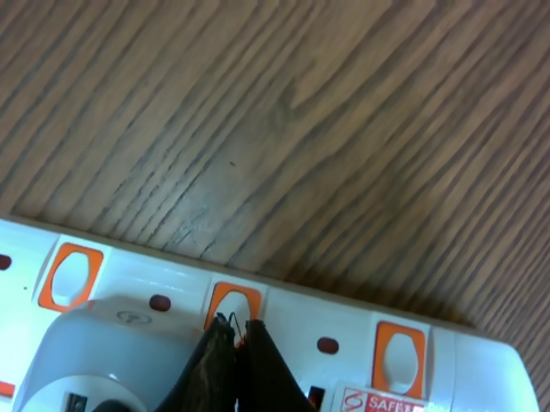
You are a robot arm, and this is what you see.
In this picture, how far from the camera is the spot at <256, 101> (centimeters)? Number only. 14.5
In this picture, how far from the camera is the socket located at <431, 366> (centimeters)? Number only. 11.9
In this picture, how far from the camera is the spot at <354, 140> (centimeters)? Number only. 14.6
In this picture, how far from the camera is the spot at <525, 351> (centimeters)? Number only. 14.5
In this picture, how far from the camera is the spot at <171, 56> (centimeters)? Number only. 14.4
In this picture, how far from the camera is the spot at <217, 50> (centimeters)? Number only. 14.5
